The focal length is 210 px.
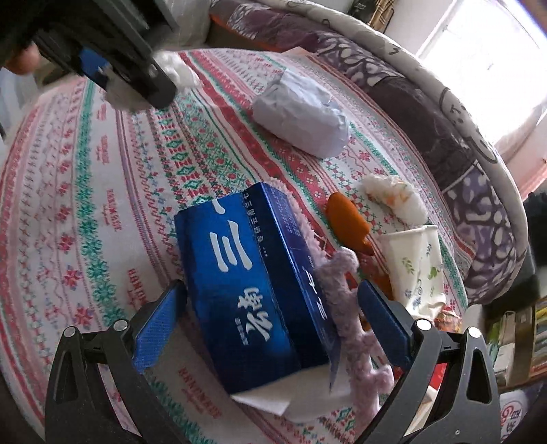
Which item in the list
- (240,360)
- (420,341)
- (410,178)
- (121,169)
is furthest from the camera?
(410,178)

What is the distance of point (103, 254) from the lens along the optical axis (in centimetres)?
10.9

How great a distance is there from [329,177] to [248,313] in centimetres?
15.7

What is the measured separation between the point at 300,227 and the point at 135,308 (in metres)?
0.123

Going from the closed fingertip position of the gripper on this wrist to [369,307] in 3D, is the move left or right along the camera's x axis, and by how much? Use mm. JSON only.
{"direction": "right", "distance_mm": 48}

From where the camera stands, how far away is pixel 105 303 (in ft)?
0.315

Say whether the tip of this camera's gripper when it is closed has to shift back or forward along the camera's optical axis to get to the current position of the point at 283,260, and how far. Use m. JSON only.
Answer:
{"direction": "back", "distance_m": 0.024}

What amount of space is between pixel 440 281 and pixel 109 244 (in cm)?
27.3

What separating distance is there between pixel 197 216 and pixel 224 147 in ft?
0.322

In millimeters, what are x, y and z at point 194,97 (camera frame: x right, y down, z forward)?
(-95, -151, 206)

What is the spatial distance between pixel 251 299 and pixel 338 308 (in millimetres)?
52

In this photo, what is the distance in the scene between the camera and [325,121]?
0.565ft

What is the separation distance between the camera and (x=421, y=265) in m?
0.143

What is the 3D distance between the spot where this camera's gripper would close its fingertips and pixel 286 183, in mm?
90

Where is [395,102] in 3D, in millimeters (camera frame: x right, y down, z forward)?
(260, -260, 342)

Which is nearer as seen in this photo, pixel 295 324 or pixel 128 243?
pixel 295 324

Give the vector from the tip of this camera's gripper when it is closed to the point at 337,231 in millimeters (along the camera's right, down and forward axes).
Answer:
(53, -29, 43)

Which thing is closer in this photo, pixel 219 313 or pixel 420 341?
pixel 420 341

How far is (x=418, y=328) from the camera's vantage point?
0.061 m

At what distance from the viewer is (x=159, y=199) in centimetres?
14.2

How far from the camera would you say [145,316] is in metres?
0.073

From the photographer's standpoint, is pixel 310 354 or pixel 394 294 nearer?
pixel 310 354

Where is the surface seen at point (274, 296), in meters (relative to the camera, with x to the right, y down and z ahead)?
(0.000, 0.036, 0.099)

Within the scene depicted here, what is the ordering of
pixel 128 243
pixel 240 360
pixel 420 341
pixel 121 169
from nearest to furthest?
pixel 420 341
pixel 240 360
pixel 128 243
pixel 121 169

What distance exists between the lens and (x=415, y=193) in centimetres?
18.8

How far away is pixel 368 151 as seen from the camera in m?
0.240

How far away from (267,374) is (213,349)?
0.029 m
